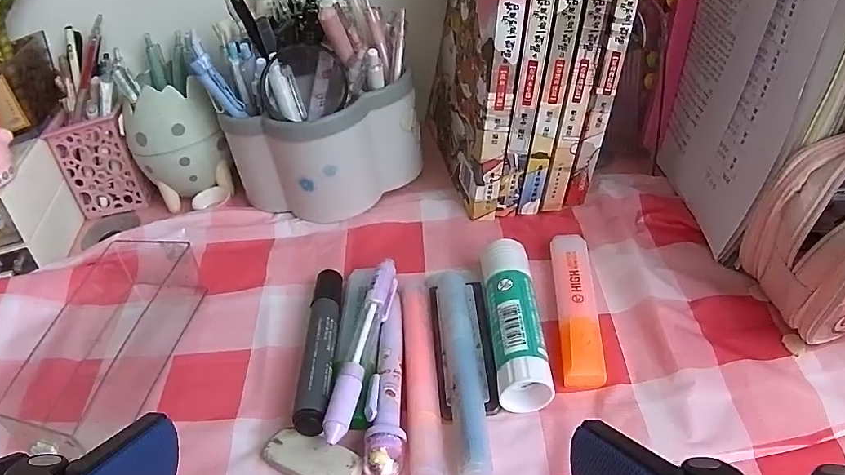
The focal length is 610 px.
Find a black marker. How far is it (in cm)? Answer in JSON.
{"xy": [327, 302], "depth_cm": 37.5}
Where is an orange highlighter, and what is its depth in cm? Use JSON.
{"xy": [572, 273], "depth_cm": 36.6}
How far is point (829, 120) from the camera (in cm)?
28.1
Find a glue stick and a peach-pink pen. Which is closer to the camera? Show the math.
Glue stick: at (527, 390), depth ≈ 30.3 cm
Peach-pink pen: at (418, 335), depth ≈ 35.0 cm
Comparison: 30.3 < 35.0
Closer to the camera: glue stick
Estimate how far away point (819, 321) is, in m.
0.274
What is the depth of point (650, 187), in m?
0.429
